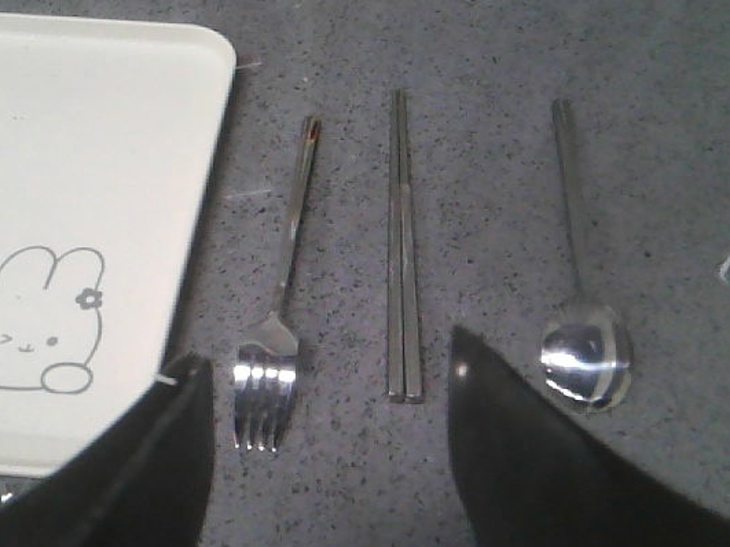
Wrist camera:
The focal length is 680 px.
Query: Sideways move to line up with the fork at (268, 344), please.
Result: left 25 millimetres
Query: Say whether the spoon at (587, 344) is left of the gripper.
Result: no
Query: In gripper-forward terms, how far away is the spoon at (587, 344) from the tips?
Result: 152 millimetres
